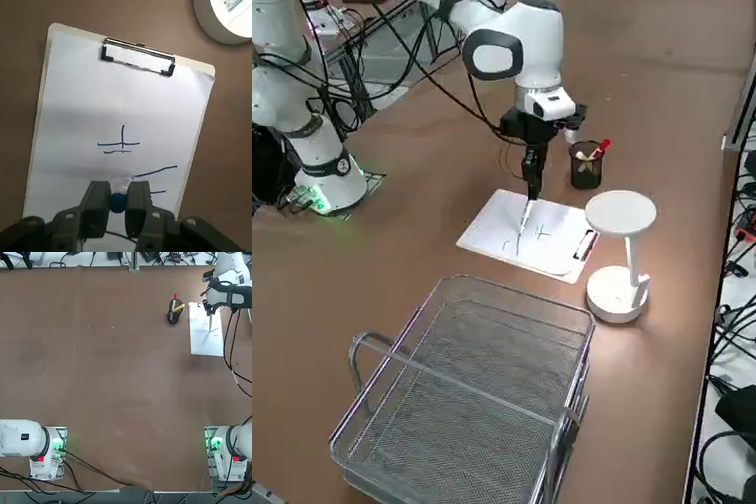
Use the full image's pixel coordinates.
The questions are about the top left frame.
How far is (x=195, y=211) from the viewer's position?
31.6 centimetres

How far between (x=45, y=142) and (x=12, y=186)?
0.073 meters

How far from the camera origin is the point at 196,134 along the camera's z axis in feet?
0.954

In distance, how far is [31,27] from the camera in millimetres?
239

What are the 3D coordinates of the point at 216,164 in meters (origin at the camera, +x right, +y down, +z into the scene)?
(0.139, 0.059, 0.306)

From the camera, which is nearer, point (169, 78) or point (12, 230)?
point (12, 230)

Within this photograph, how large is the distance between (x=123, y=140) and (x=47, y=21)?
0.171 m

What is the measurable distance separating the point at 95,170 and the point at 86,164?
1.5 cm

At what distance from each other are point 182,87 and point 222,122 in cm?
8.5

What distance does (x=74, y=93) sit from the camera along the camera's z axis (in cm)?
25.5

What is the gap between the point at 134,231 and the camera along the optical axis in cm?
11.5

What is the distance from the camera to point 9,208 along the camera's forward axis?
0.270 metres

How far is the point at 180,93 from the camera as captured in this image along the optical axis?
27.5 centimetres

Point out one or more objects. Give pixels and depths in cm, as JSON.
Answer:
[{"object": "metal clip", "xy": [138, 57], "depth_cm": 25.7}, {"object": "blue pen", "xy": [117, 202], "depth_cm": 13.2}]

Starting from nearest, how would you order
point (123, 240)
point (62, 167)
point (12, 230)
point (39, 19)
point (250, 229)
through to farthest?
point (12, 230) < point (39, 19) < point (62, 167) < point (123, 240) < point (250, 229)

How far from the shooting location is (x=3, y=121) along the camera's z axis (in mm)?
251

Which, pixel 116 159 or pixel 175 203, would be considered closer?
pixel 116 159

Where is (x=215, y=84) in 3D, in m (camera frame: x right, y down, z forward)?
(0.128, -0.059, 0.284)
